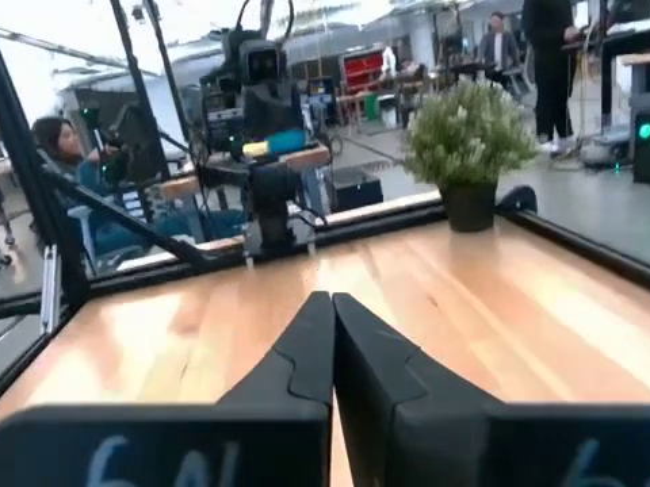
camera depth of pixel column 354, row 241: 29.2 inches
pixel column 568, row 187 depth: 136.7 inches
larger camera distance pixel column 564, row 84 or pixel column 226, row 261: Pixel column 564, row 84
pixel column 50, row 329 depth value: 24.8 inches
pixel column 454, row 107 distance from viewpoint: 24.4 inches
camera-to-pixel column 321, row 387 distance: 2.4 inches
